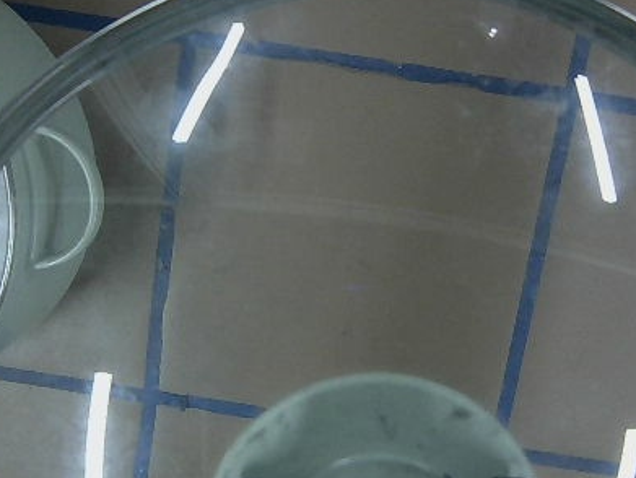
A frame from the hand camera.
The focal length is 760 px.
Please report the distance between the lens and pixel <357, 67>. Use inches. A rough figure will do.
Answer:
18
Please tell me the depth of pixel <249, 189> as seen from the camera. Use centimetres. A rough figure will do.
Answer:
48
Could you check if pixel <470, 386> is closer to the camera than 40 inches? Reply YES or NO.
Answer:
YES
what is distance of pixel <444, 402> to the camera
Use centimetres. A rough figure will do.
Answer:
15
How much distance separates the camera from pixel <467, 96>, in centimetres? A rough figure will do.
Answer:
46
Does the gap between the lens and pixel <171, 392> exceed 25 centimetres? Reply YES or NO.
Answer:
YES
